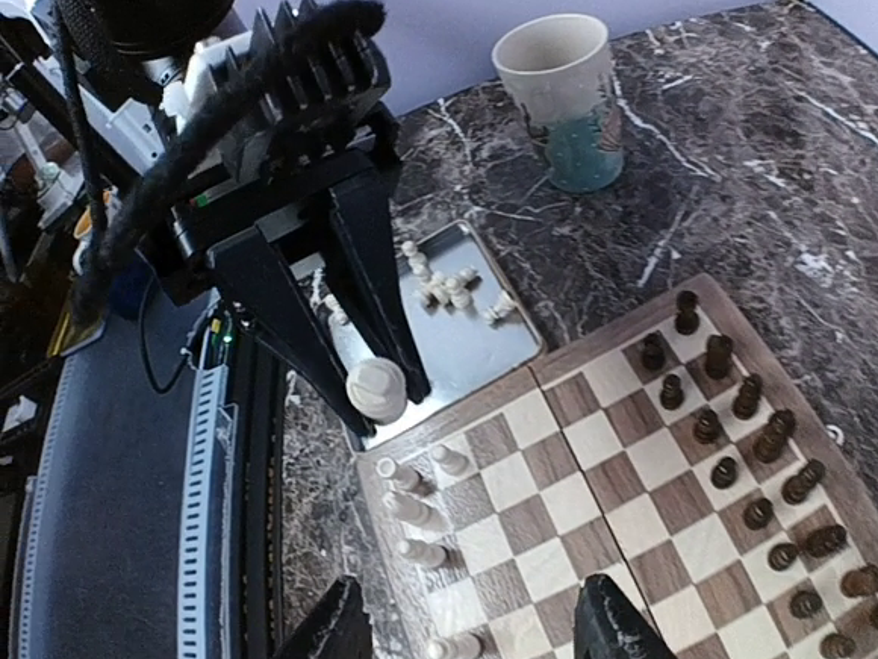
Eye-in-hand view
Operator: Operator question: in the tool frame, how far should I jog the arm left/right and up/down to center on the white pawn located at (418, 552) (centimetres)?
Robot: left 3.1 cm; down 14.5 cm
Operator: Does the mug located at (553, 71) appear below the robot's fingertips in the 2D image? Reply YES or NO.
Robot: NO
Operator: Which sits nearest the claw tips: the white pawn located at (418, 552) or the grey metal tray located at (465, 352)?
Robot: the white pawn
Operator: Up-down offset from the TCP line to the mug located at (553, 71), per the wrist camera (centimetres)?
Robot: up 11.3 cm
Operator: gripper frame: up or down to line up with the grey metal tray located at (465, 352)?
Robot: down
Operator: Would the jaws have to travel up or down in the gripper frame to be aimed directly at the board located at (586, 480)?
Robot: down
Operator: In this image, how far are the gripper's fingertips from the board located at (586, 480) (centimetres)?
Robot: 22.0 cm
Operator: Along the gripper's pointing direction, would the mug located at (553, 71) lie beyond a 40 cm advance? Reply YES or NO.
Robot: NO
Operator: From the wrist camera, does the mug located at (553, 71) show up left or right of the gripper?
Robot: right
